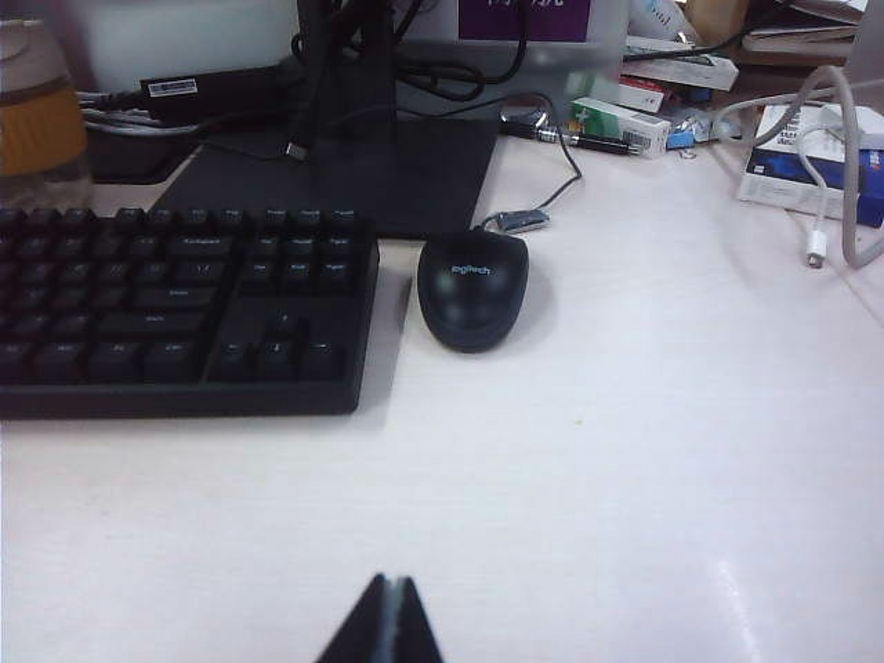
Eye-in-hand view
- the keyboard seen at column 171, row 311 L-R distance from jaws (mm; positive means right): -128
